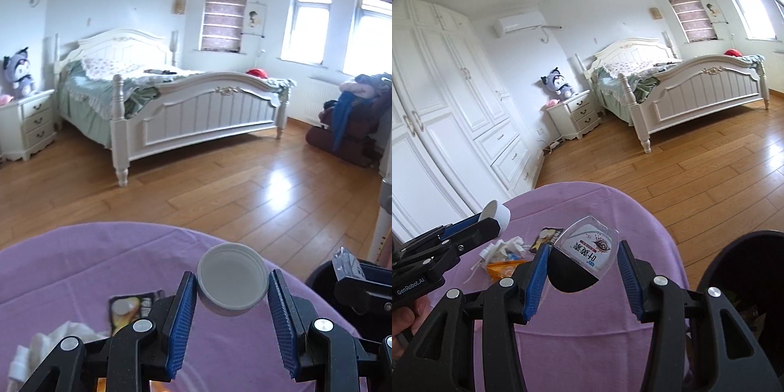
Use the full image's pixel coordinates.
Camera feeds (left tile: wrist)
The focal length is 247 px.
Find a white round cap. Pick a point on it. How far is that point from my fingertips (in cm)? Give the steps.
Where the fingertips would meet: pixel (228, 285), depth ≈ 13.1 cm
White round cap: pixel (232, 279), depth ≈ 11.7 cm
Ahead = object depth - fingertip depth = 11.7 - 13.1 = -1.4 cm
Right of the fingertips ≈ 0.2 cm
Down from the fingertips ≈ -0.7 cm
Total distance = sqrt(ahead^2 + right^2 + down^2) = sqrt((-1.4)^2 + 0.2^2 + (-0.7)^2) = 1.6 cm
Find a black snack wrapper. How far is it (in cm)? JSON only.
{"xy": [132, 308], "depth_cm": 23.3}
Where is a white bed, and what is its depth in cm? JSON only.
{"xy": [168, 106], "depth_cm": 145.9}
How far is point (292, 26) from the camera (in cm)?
278.8
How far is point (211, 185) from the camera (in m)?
1.590
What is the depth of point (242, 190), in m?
1.577
